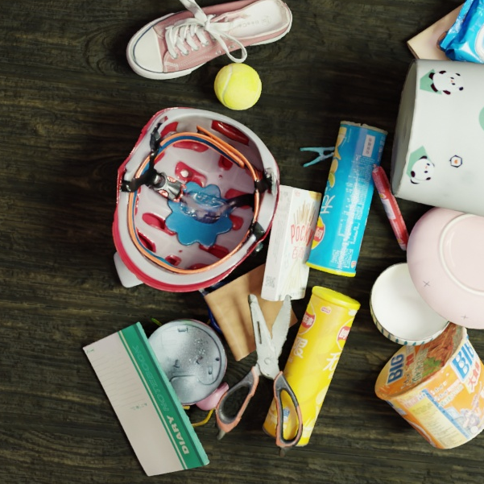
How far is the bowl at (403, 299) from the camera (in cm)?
104.1
